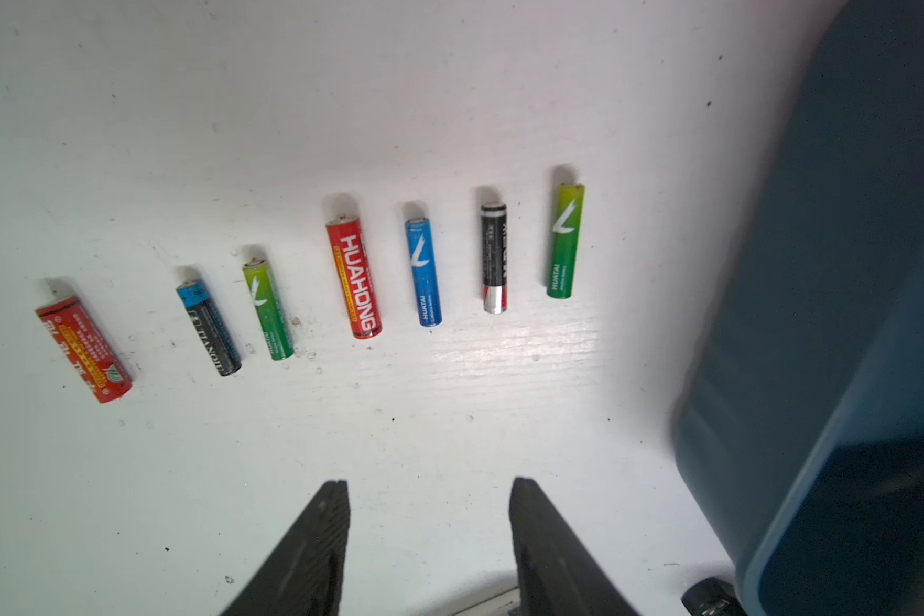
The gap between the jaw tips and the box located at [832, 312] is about 0.13 meters.
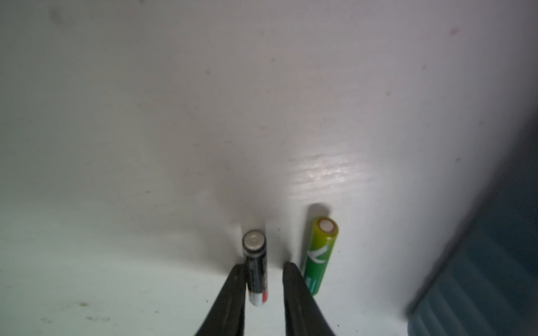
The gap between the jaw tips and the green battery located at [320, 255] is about 0.03 meters.
